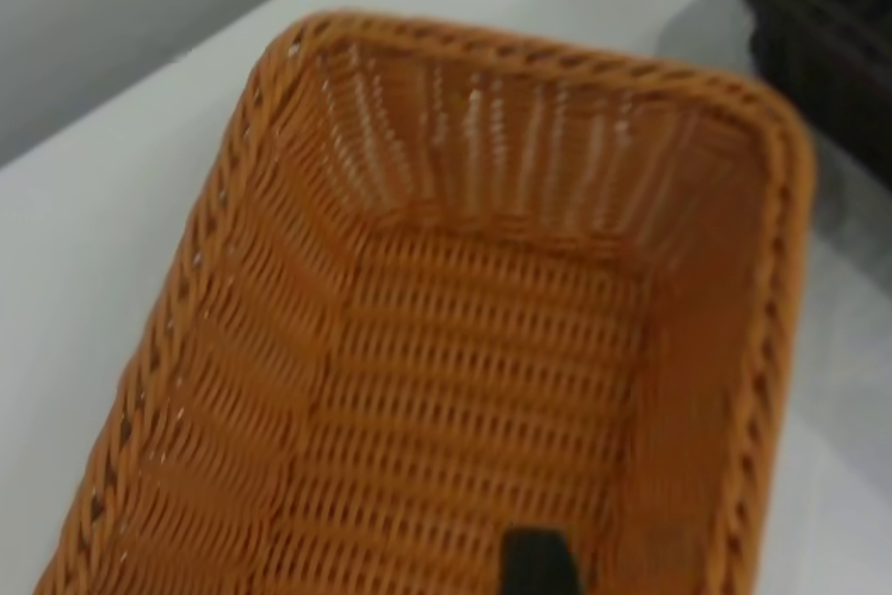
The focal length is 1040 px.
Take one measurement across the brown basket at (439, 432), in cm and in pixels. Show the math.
True span ≈ 20.0 cm
Opposite edges: (120, 380), (769, 489)
Span in pixels = √((769 − 120)² + (489 − 380)²) = 658 px
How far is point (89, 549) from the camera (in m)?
0.312
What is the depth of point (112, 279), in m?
0.439
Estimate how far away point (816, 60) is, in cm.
38.4
